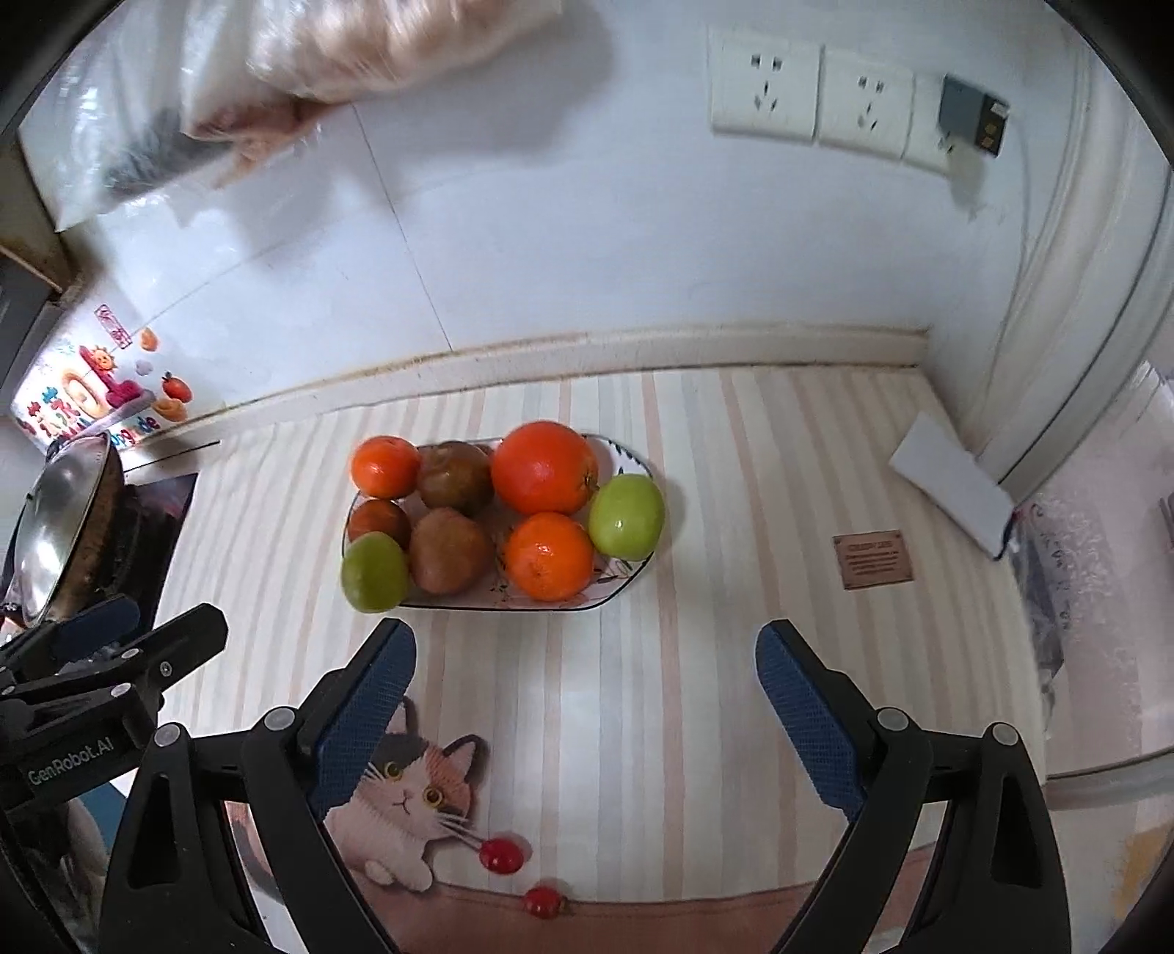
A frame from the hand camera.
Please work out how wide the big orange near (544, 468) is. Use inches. 3.2 in
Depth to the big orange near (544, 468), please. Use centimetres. 32.2 cm
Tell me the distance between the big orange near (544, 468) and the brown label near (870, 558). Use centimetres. 28.1 cm
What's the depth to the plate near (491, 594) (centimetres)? 34.1 cm
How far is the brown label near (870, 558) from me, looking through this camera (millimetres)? 329 mm
